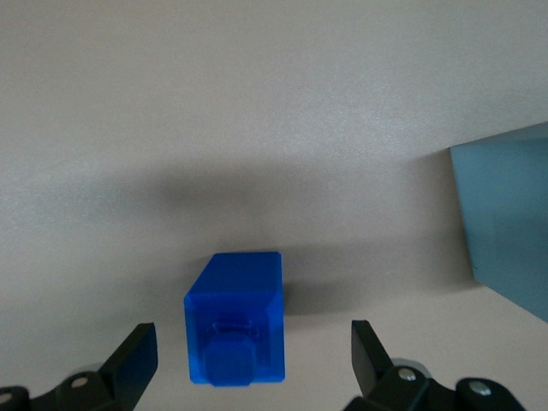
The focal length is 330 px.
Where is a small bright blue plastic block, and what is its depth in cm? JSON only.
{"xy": [235, 300], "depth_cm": 15.2}
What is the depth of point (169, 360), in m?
0.23
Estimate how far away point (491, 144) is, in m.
0.17
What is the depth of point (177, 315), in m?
0.23
